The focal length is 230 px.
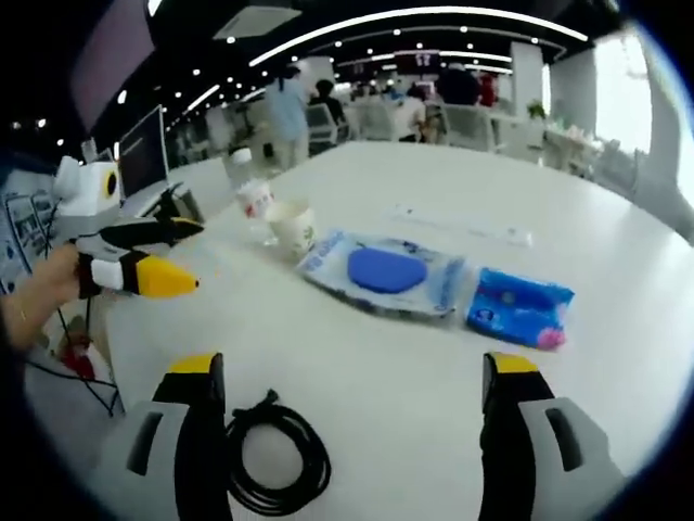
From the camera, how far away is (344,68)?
252.4 cm

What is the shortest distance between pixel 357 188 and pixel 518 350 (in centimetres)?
47.6

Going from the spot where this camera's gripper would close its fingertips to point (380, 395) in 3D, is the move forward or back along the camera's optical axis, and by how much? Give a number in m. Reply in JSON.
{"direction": "forward", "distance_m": 0.054}

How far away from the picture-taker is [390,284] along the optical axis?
0.272 m

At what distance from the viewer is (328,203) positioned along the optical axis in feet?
1.628

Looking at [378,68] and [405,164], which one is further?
[378,68]

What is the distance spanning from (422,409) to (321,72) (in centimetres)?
440.1

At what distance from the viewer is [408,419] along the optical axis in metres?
0.159

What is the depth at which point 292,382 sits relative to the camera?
202 mm

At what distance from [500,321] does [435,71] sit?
3108mm

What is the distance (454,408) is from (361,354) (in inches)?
4.29

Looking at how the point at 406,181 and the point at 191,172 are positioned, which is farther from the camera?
the point at 191,172

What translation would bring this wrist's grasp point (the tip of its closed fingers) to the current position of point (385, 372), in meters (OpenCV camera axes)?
(0.021, 0.057, 0.072)

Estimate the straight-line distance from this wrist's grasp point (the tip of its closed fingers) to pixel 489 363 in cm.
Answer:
6.9

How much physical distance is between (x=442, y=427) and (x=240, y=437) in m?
0.183

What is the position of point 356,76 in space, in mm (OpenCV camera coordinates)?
(64, -2563, 2555)

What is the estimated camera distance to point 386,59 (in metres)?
2.223

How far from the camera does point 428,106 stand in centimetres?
215.0

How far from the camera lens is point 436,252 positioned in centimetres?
31.4

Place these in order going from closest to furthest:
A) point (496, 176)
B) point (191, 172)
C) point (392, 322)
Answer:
point (392, 322), point (496, 176), point (191, 172)

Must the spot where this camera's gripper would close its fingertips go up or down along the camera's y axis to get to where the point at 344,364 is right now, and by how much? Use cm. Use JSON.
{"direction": "down", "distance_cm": 5.3}

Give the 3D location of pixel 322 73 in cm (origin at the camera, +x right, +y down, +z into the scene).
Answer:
(-48.9, -307.3, 295.0)

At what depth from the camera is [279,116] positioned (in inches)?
80.55

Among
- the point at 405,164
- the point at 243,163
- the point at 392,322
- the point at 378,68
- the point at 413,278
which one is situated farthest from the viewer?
the point at 378,68

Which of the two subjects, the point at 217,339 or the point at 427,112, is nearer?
the point at 217,339

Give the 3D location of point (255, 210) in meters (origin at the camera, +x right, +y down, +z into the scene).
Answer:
(-0.159, -0.076, 0.351)

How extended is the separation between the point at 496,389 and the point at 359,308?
0.681 feet
